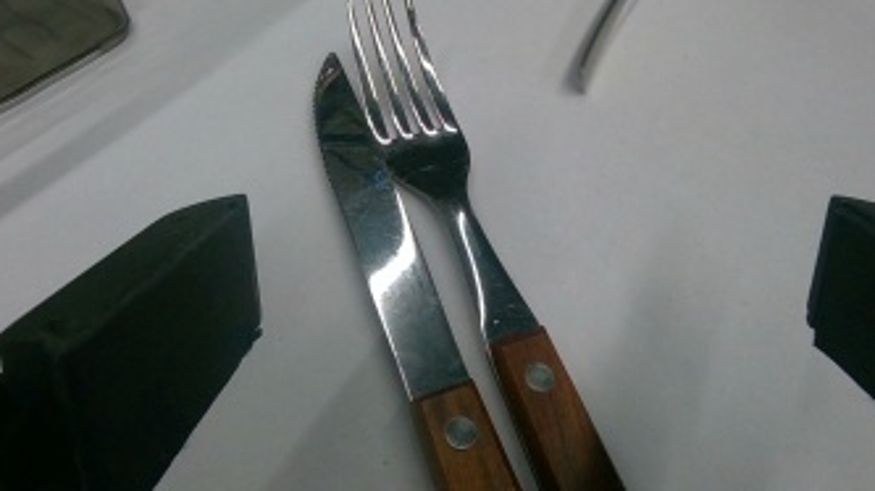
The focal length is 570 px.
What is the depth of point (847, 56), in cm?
20.6
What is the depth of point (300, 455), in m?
0.11
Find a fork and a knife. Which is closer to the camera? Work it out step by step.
Fork: pixel (413, 122), depth ≈ 16.4 cm
Knife: pixel (458, 439), depth ≈ 10.7 cm
Comparison: 10.7 < 16.4
Closer: knife
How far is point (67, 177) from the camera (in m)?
0.14
